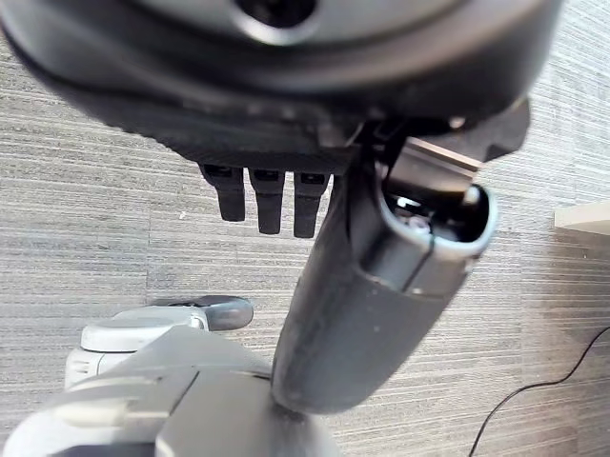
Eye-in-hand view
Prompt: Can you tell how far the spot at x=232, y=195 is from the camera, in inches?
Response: About 5.5 in.

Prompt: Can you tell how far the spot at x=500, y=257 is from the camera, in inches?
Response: About 32.3 in.

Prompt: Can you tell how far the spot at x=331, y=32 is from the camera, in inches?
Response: About 1.7 in.

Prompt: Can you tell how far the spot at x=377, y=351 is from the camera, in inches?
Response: About 2.8 in.

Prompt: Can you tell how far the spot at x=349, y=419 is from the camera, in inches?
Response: About 26.5 in.

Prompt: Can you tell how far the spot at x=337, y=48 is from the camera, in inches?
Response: About 1.7 in.

